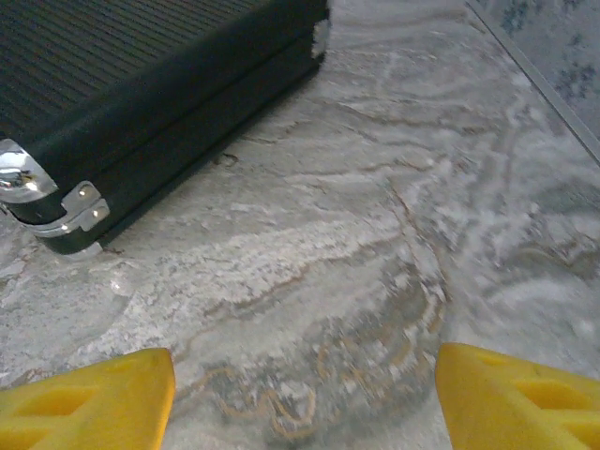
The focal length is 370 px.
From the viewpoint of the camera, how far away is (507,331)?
16.6 centimetres

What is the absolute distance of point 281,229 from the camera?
191 millimetres

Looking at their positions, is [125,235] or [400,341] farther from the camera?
[125,235]

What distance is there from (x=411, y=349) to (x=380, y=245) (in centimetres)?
5.3

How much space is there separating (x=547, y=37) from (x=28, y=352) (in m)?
0.476

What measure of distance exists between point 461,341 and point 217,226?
12.9 cm

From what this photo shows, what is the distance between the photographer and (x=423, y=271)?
7.15 inches

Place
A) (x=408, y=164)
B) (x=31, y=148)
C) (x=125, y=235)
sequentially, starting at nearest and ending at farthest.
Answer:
(x=31, y=148) → (x=125, y=235) → (x=408, y=164)

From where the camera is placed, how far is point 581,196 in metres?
0.216

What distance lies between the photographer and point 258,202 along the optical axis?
0.200 m

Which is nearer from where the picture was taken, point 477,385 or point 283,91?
point 477,385

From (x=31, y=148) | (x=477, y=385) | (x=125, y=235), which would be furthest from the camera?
(x=125, y=235)

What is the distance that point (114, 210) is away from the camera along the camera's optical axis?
6.20 inches

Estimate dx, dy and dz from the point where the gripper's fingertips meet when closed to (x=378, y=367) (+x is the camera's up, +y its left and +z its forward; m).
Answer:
(-0.025, -0.032, 0.061)

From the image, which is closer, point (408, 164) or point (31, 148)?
point (31, 148)

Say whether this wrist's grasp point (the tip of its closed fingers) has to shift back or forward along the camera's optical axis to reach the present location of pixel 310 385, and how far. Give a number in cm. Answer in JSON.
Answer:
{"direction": "forward", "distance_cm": 5.6}

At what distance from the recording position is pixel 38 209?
129 mm

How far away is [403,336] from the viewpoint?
0.163 metres

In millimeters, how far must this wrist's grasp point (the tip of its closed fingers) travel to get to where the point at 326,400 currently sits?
64

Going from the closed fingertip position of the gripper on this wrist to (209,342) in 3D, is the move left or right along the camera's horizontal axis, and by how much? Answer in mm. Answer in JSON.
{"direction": "left", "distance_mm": 40}

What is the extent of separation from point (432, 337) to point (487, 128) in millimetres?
156

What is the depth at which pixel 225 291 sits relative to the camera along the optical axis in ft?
0.558

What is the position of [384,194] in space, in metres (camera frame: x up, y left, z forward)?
(0.018, -0.047, 0.208)

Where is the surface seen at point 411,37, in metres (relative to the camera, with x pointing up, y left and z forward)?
(0.158, -0.092, 0.306)

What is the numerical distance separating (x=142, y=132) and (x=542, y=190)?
220 mm

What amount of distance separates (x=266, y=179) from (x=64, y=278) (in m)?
0.112

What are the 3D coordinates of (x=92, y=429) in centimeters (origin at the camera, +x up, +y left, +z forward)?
(-3.4, 3.5, 6.0)
